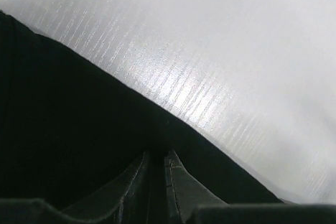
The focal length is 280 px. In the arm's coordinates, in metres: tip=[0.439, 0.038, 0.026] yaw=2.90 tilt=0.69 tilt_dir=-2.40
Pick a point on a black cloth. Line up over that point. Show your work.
Black cloth: pixel (42, 131)
Spot straight below the gripper: (153, 155)
Error right in the picture ~ -0.052 m
Error up in the picture ~ 0.023 m
Picture right, in the arm's axes = (cos(yaw), sin(yaw)) = (cos(2.90), sin(2.90)) = (-0.971, 0.239)
Picture up, in the arm's axes = (-sin(yaw), cos(yaw)) = (-0.239, -0.971)
Move = error right * picture right + error up * picture up = -0.052 * (-0.971, 0.239) + 0.023 * (-0.239, -0.971) = (0.045, -0.035) m
Goal = tip + move = (0.439, 0.038) + (0.045, -0.035) = (0.484, 0.003) m
Distance to move = sqrt(0.045**2 + (-0.035)**2) = 0.057 m
Lined up to begin with (within 0.02 m)? 0.057 >= 0.02, so no
